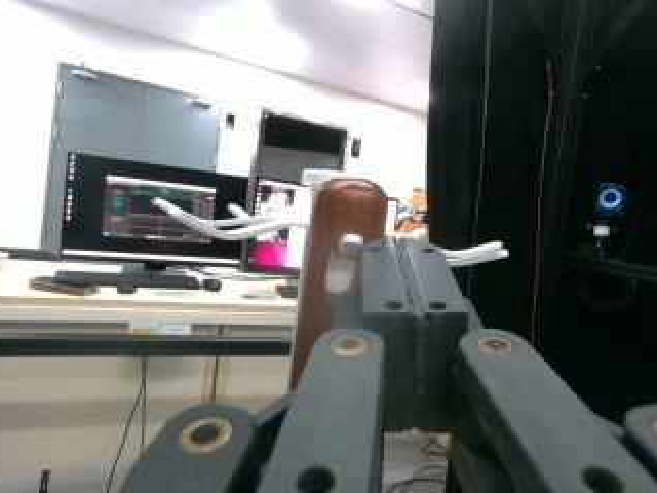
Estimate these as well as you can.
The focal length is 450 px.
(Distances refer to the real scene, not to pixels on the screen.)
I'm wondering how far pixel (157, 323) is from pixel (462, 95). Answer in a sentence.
The distance of pixel (462, 95) from pixel (157, 323) is about 133.0 centimetres.

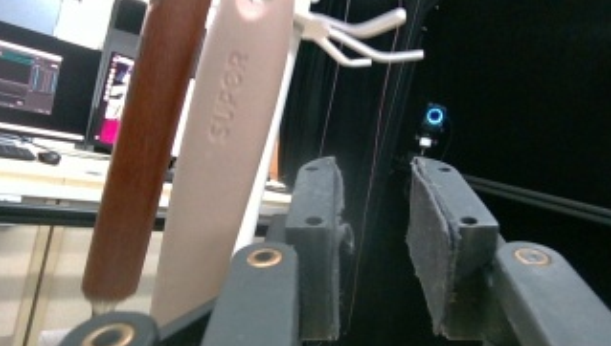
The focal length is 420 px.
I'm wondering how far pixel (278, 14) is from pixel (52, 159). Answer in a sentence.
The distance of pixel (52, 159) from pixel (278, 14) is about 145.1 centimetres.

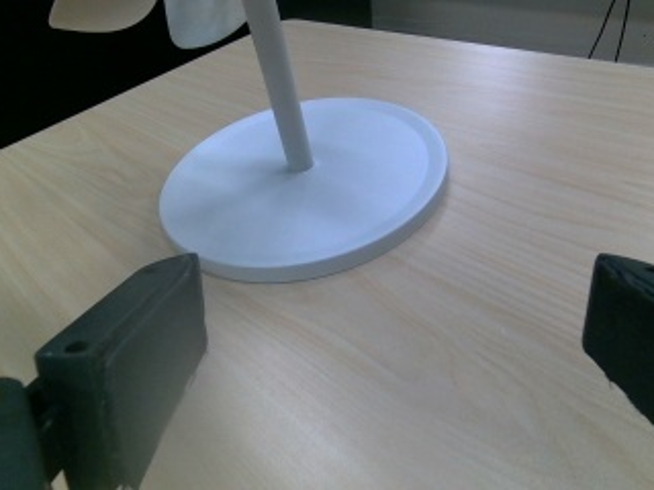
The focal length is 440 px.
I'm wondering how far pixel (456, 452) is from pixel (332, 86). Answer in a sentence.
The distance of pixel (332, 86) from pixel (456, 452) is about 36.4 centimetres.

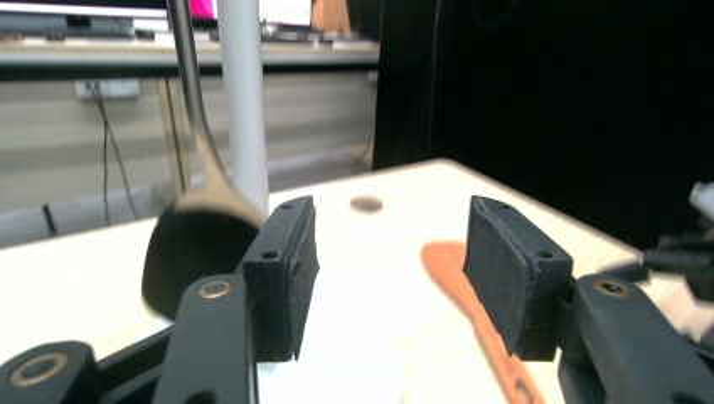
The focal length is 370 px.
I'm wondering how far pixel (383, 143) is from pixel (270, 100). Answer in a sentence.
The distance of pixel (270, 100) from pixel (383, 143) is about 49.9 centimetres.

